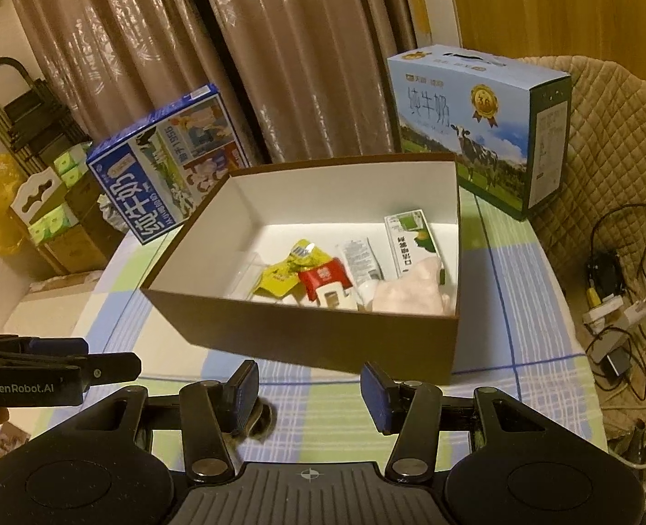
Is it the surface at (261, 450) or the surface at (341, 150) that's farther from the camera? The surface at (341, 150)
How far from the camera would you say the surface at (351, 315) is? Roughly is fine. Approx. 26cm
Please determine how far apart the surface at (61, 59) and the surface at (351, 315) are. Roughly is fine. Approx. 209cm
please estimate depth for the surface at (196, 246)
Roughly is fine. Approx. 45cm
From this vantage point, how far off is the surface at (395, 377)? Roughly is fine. Approx. 33cm
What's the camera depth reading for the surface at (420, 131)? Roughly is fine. Approx. 54cm
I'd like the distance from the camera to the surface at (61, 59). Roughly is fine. Approx. 121cm
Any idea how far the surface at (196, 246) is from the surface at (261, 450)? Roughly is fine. Approx. 28cm
